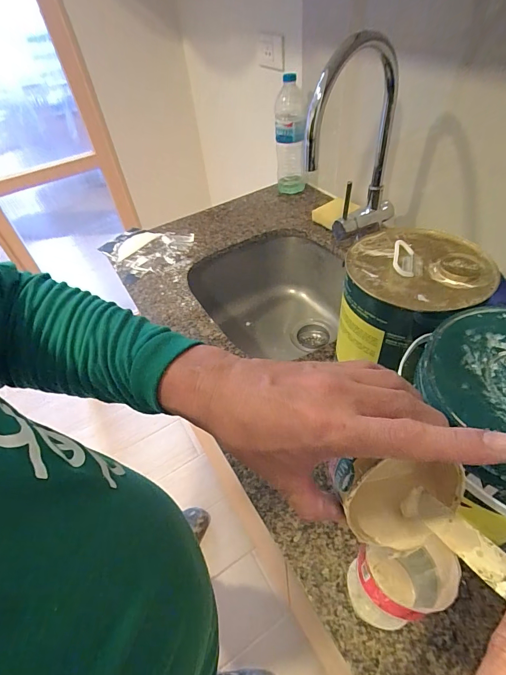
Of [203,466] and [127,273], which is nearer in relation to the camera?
[127,273]

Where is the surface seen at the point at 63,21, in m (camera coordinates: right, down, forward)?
(-0.553, -0.922, 1.032)

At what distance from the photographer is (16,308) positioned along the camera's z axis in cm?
28.3

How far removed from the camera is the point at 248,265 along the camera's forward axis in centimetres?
95.7

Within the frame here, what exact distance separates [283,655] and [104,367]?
1.180 meters

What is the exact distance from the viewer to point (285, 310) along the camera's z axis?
1015mm

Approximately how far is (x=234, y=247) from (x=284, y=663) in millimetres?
1171

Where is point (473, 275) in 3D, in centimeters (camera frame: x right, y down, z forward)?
(24.5, -6.9, 39.4)

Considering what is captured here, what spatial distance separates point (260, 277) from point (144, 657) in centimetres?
84.6

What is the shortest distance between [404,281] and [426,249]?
0.259 ft

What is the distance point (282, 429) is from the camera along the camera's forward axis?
0.720 feet

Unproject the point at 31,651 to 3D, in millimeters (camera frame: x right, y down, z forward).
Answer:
(-108, 153, 173)

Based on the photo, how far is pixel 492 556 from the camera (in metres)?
0.201

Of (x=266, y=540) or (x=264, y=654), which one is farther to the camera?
(x=266, y=540)

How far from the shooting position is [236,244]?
0.869m

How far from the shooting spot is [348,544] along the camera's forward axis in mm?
407

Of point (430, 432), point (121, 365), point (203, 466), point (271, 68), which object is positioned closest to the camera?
point (430, 432)

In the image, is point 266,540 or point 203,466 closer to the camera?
point 266,540

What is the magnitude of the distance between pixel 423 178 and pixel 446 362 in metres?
0.578

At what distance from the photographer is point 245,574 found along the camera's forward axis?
3.852 feet

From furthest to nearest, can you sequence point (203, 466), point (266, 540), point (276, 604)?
point (203, 466), point (266, 540), point (276, 604)

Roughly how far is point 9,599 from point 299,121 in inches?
40.08

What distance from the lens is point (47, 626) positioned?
0.599 ft
